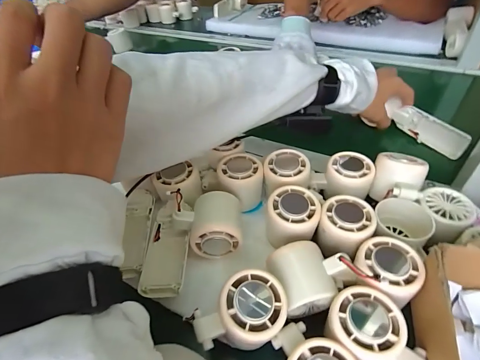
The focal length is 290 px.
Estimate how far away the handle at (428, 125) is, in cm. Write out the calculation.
Endpoints: (385, 105), (467, 148)
Actual size ≈ 14.5 cm
Size in the image = √((467 - 385)² + (148 - 105)²) = 93 px
Distance = focal length · actual size / size in the image = 290 · 14.5 / 93 = 45.2 cm
